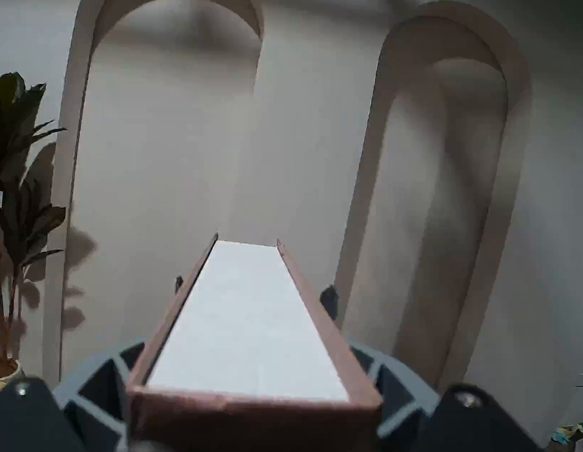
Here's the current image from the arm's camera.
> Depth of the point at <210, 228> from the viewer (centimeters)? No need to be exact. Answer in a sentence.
The z-distance from the camera to the point at <210, 228> is 165 centimeters.
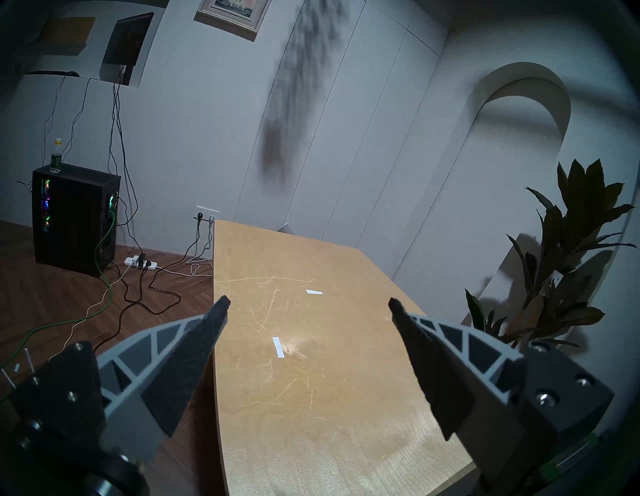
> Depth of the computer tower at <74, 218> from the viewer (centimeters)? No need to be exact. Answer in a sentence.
The z-distance from the camera to the computer tower at <74, 218> is 110 centimeters.
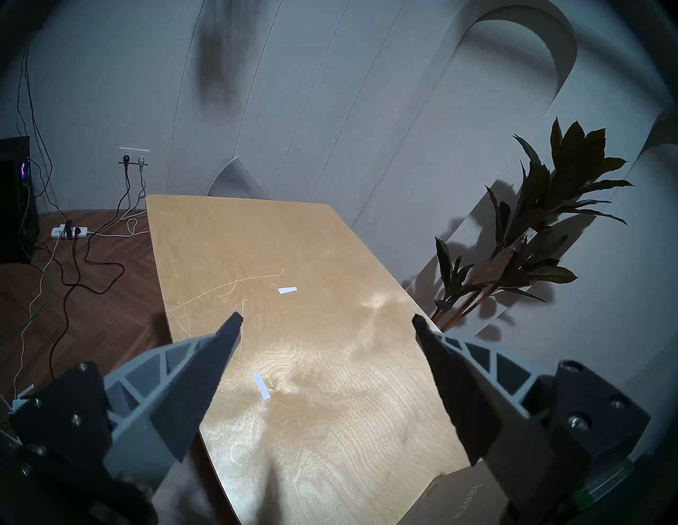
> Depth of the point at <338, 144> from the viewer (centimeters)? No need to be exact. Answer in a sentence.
The z-distance from the camera to the point at <338, 144> is 206 centimeters.
